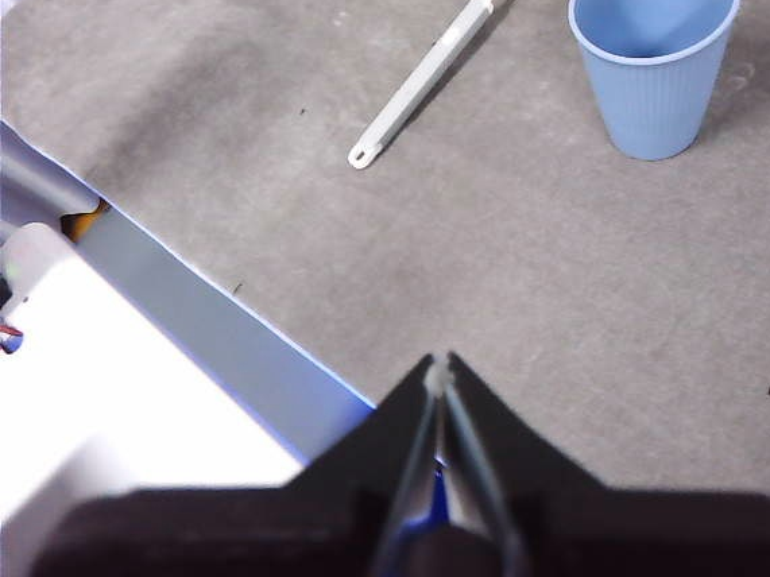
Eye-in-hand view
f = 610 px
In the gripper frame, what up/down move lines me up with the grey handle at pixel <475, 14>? up by 73 millimeters
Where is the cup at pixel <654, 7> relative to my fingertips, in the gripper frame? right by 123 millimeters, up by 76 millimeters and forward by 265 millimeters
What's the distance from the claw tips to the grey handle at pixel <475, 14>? 388 millimeters
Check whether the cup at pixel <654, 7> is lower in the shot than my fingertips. no
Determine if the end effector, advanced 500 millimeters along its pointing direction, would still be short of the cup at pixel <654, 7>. no
